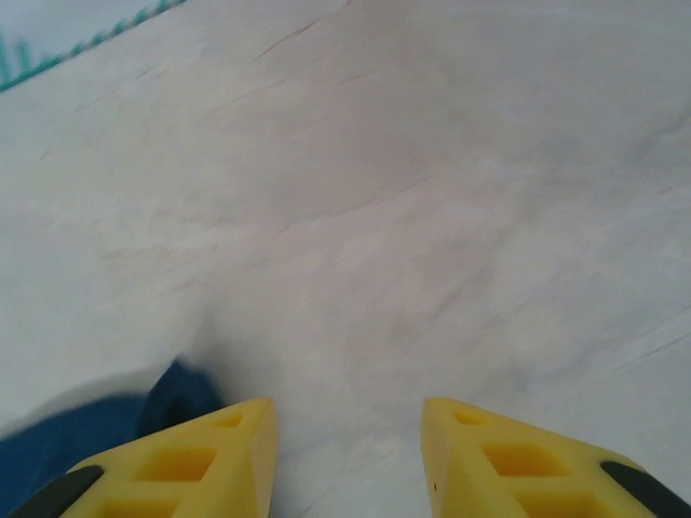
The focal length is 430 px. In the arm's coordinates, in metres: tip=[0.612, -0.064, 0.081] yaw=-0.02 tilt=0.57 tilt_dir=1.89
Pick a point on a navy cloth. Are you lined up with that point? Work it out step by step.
Navy cloth: at (37, 453)
Where the gripper would land: (382, 369)
Gap right in the image ≈ -0.152 m
Gap up in the image ≈ -0.041 m
Image right, in the arm's axes = (cos(yaw), sin(yaw)) = (cos(-0.02), sin(-0.02)) = (1.000, -0.020)
Image up, in the arm's axes = (-sin(yaw), cos(yaw)) = (0.020, 1.000)
Move = gap right × image right + gap up × image up = -0.152 × (1.000, -0.020) + (-0.041) × (0.020, 1.000) = (-0.153, -0.038) m
Goal = tip + move = (0.612, -0.064) + (-0.153, -0.038) = (0.459, -0.102) m
Distance to move = √((-0.153)² + (-0.038)²) = 0.158 m
Lined up (within 0.02 m)? 0.158 ≥ 0.02, so no
